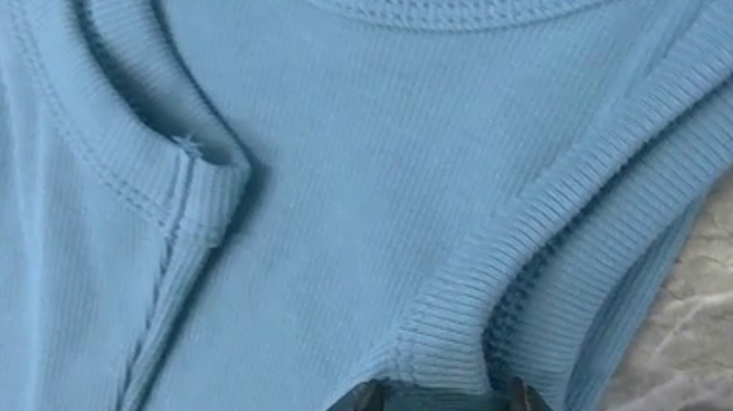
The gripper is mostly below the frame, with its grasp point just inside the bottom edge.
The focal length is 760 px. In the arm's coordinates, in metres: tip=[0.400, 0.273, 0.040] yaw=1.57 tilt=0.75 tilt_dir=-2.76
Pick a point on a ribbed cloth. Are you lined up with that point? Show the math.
Ribbed cloth: pixel (293, 141)
Spot straight below the gripper: (452, 395)
Offset right in the picture: about -0.045 m
Offset up in the picture: about 0.052 m
Picture right, in the arm's axes = (cos(yaw), sin(yaw)) = (cos(1.57), sin(1.57)) = (0.001, 1.000)
Picture up, in the arm's axes = (-sin(yaw), cos(yaw)) = (-1.000, 0.001)
Move = offset right * picture right + offset up * picture up = -0.045 * (0.001, 1.000) + 0.052 * (-1.000, 0.001) = (-0.052, -0.045) m
Goal = tip + move = (0.400, 0.273) + (-0.052, -0.045) = (0.348, 0.228) m
Length of the move = sqrt((-0.052)^2 + (-0.045)^2) = 0.069 m
Lined up (within 0.02 m)? 0.069 >= 0.02, so no
